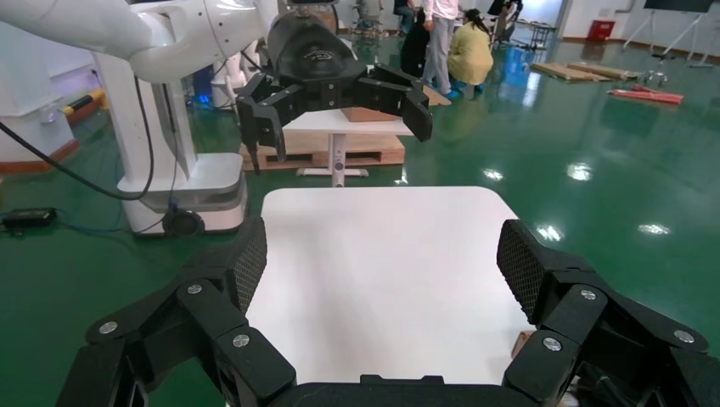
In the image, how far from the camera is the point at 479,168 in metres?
2.541

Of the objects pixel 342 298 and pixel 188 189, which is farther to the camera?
pixel 188 189

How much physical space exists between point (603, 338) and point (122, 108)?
5.167ft

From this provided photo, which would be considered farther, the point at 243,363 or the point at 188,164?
the point at 188,164

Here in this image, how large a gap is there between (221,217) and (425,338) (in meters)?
1.448

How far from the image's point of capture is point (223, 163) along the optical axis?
1.836 metres

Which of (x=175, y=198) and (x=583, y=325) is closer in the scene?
(x=583, y=325)

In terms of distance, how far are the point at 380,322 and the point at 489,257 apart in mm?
264

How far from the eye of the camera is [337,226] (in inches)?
31.35

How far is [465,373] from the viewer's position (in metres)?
0.510

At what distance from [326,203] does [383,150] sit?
1708mm

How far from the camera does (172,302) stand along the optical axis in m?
0.101

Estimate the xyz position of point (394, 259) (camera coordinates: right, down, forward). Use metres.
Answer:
(0.061, 0.099, 0.708)

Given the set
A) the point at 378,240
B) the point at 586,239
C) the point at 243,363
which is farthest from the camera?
the point at 586,239

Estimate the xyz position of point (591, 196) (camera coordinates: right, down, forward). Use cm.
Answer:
(139.0, -6.8, 223.3)

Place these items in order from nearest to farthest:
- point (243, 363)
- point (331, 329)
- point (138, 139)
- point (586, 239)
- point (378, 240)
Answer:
1. point (243, 363)
2. point (331, 329)
3. point (378, 240)
4. point (138, 139)
5. point (586, 239)

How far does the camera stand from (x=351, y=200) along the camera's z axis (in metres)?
0.882

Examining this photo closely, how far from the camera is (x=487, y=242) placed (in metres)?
0.747

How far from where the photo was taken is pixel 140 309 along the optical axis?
0.309 ft

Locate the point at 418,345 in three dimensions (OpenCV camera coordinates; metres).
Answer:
(0.083, 0.205, 0.547)

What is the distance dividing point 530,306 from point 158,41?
87.2cm

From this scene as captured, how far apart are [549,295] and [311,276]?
57.9cm

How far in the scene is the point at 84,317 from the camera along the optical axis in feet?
4.521
